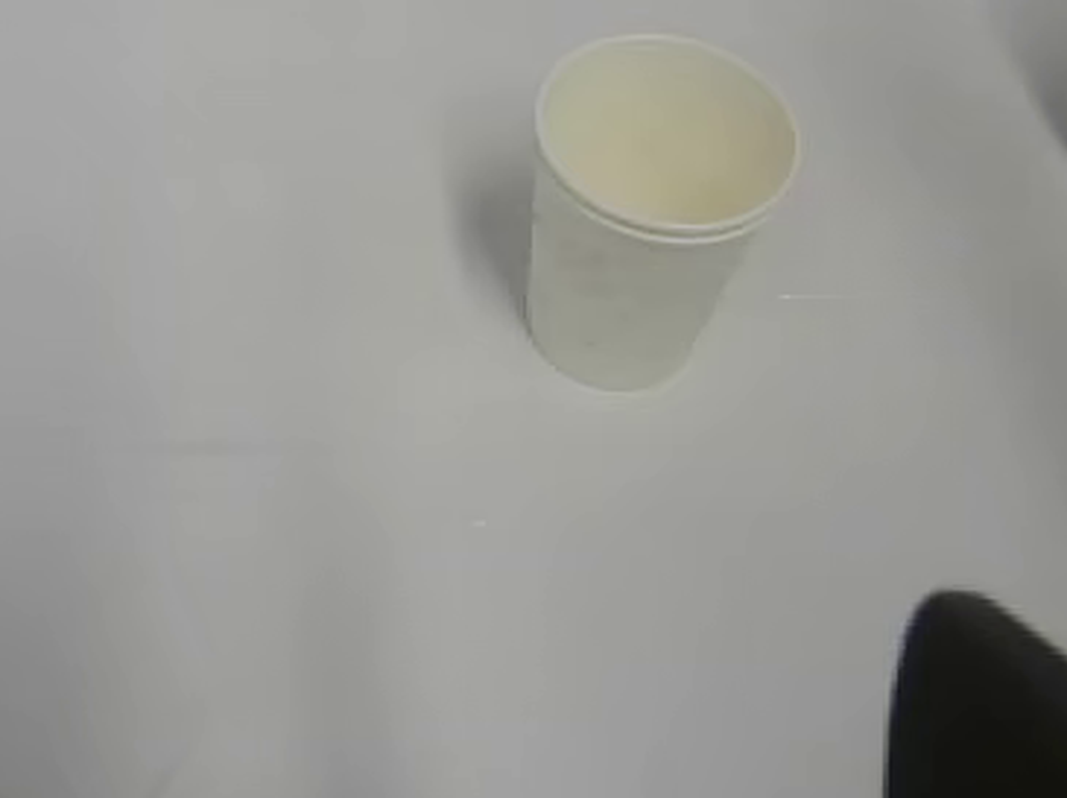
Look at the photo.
the cup grasp width: 6.0 centimeters
the cup real-world length: 10.1 centimeters
